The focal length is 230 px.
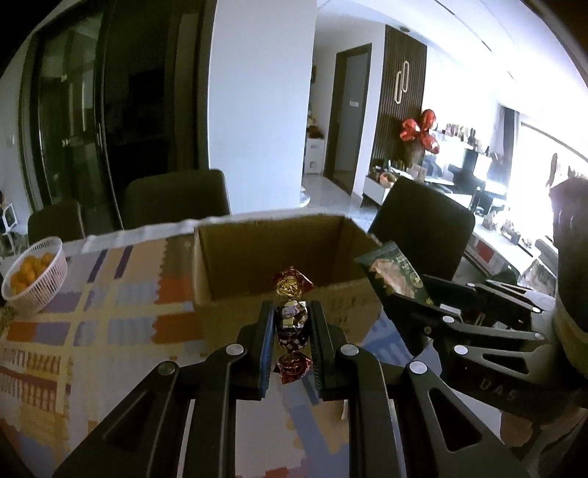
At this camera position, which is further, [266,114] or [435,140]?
[435,140]

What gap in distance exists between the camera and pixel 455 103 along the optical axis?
6.815 ft

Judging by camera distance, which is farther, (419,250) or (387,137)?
(387,137)

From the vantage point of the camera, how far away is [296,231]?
0.35 metres

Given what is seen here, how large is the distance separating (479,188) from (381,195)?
79.32 inches

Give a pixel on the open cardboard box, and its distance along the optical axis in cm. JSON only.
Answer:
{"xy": [272, 257], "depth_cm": 36.0}

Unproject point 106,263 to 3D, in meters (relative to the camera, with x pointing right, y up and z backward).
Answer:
(-0.472, -0.033, -0.433)

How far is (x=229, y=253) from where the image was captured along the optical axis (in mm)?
334

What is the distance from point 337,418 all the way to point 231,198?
138.1cm

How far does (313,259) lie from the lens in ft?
1.28

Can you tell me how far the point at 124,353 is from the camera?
0.27m

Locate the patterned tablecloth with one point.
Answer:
[74, 331]

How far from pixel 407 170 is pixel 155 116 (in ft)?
8.66

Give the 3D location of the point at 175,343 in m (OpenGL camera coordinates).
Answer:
(-0.183, -0.148, -0.304)

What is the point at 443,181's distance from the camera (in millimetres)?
2791

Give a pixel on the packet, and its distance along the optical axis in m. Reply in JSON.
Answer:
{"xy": [395, 272], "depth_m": 0.153}

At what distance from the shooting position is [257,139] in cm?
124.5

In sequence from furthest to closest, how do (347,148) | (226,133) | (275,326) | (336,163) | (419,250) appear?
(336,163)
(347,148)
(226,133)
(419,250)
(275,326)

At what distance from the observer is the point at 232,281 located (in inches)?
14.42

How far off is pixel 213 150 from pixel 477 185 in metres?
3.65
